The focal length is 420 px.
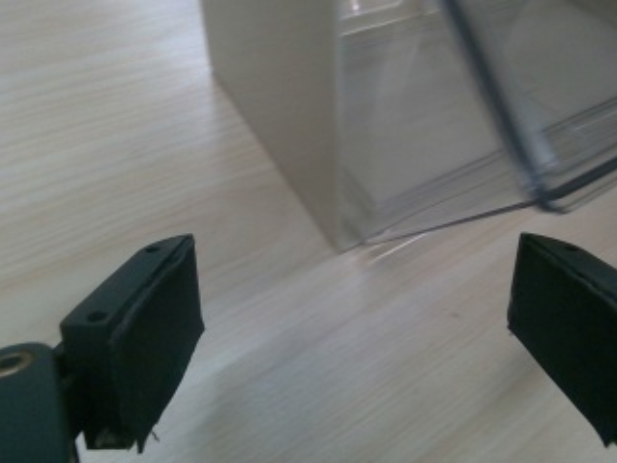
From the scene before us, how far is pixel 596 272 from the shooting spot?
7.6 centimetres

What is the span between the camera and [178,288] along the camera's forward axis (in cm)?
8.7

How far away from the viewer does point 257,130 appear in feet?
0.603

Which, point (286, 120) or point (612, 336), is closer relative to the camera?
point (612, 336)

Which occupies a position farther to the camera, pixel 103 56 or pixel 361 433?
pixel 103 56

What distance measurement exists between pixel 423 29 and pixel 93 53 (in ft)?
0.605

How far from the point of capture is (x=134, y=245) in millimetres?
154

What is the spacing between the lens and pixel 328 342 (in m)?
0.138

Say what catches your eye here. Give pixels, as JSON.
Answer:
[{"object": "clear drawer", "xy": [581, 107]}]

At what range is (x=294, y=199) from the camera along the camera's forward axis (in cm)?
17.1

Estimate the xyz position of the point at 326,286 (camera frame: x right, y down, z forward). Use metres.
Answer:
(0.007, 0.020, 0.150)

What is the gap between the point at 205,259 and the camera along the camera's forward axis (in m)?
0.153

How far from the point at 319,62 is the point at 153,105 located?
110 mm

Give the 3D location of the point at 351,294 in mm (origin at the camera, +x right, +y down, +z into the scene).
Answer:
(16, 22, 149)

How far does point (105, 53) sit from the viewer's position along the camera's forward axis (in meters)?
0.217

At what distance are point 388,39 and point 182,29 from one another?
117 millimetres

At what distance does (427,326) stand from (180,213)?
0.101 m

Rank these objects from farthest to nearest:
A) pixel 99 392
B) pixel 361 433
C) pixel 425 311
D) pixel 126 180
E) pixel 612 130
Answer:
pixel 612 130
pixel 126 180
pixel 425 311
pixel 361 433
pixel 99 392
